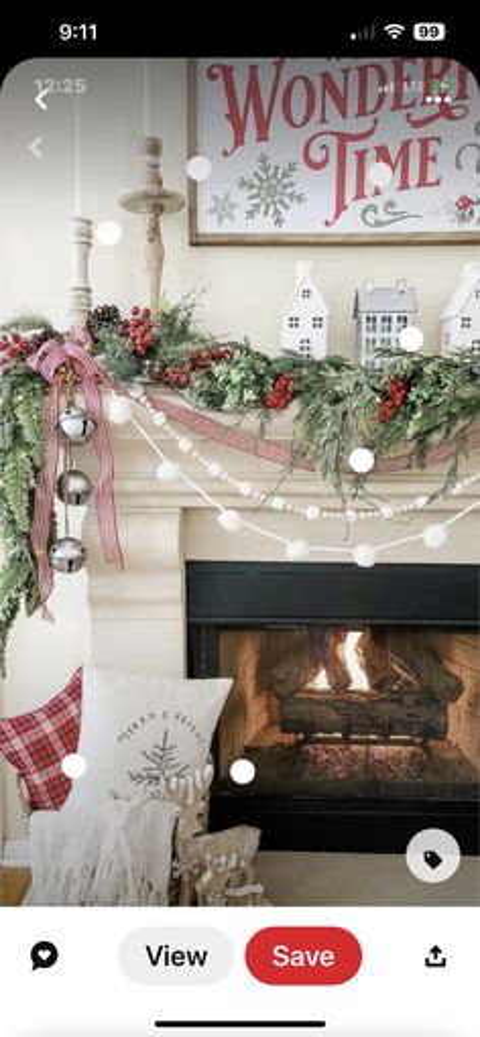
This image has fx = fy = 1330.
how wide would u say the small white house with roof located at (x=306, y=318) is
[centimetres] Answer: It measures about 13.1 centimetres.
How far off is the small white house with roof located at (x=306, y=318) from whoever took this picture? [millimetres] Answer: Approximately 3700 millimetres.
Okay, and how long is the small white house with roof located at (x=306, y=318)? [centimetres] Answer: That's around 26.7 centimetres.
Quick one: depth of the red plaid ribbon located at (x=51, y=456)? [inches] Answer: Roughly 145.9 inches.
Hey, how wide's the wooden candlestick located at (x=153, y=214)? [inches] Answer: 5.9 inches
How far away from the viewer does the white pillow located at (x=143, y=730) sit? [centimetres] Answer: 371.4 centimetres from the camera.
